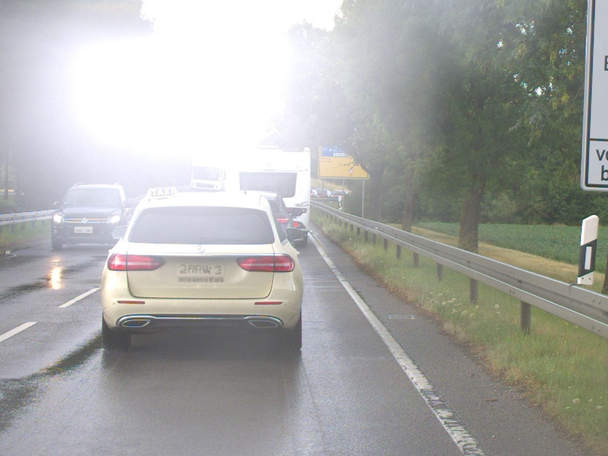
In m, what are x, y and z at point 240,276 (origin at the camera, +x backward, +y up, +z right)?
(-12.95, -0.42, -0.55)

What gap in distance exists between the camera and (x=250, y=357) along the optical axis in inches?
514

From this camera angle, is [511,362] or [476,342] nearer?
[511,362]

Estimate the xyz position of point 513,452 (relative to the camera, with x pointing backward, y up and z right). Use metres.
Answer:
(-8.68, -1.28, 1.21)

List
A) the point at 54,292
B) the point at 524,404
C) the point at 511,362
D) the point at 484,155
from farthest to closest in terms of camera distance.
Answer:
1. the point at 484,155
2. the point at 54,292
3. the point at 511,362
4. the point at 524,404

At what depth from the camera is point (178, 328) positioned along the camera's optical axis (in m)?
12.9

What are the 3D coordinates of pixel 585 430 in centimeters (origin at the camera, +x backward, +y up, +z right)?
(-909, -121, 170)

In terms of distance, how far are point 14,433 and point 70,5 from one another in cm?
6319

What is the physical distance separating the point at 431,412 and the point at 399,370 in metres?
2.27

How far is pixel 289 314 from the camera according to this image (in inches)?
508

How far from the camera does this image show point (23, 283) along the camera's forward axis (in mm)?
23583

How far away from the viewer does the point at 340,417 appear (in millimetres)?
10048

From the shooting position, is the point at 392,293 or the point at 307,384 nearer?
the point at 307,384

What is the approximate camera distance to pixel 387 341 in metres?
15.2

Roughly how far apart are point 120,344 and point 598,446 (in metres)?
6.00

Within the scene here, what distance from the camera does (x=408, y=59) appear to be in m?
40.3

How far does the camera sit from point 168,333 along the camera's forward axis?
43.2 ft

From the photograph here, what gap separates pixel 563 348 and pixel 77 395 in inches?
190

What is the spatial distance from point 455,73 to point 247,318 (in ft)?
92.7

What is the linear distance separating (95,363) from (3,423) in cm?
334

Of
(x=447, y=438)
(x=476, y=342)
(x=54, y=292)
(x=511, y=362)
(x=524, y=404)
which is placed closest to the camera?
(x=447, y=438)

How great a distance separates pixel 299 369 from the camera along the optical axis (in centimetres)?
1295

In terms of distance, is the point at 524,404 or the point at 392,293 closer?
the point at 524,404
